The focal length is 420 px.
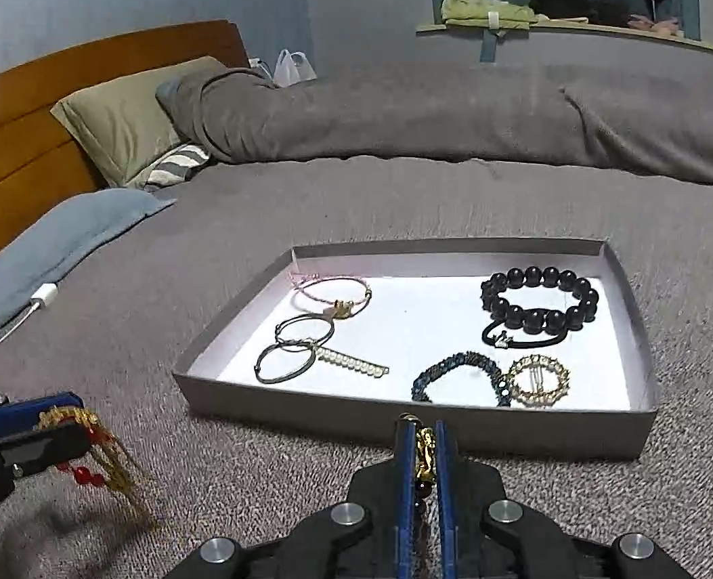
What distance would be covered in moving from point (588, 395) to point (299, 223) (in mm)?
432

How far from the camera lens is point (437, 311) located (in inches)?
12.49

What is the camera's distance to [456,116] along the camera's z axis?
2.328ft

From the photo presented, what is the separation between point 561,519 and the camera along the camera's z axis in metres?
0.147

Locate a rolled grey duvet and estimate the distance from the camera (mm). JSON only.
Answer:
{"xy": [426, 112], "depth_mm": 745}

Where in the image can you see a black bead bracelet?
(539,299)

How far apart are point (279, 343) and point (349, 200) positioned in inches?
12.86

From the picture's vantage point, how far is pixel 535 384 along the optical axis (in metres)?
0.225

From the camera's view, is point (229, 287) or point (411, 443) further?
point (229, 287)

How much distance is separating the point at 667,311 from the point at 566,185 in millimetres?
318

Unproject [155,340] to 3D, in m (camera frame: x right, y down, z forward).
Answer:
(-0.198, 0.045, 0.374)

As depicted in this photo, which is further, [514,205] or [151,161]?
[151,161]

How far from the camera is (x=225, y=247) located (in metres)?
0.539

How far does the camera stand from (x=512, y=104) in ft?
2.192

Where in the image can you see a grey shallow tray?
(643, 322)

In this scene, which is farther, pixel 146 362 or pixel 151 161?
pixel 151 161

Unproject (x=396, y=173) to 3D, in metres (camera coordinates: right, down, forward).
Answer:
(0.062, -0.194, 0.674)

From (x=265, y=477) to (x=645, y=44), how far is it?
2.350m

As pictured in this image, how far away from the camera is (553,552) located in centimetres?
5.8

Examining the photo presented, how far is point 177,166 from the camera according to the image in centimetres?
101.7

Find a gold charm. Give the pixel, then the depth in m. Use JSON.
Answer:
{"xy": [424, 454], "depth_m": 0.104}
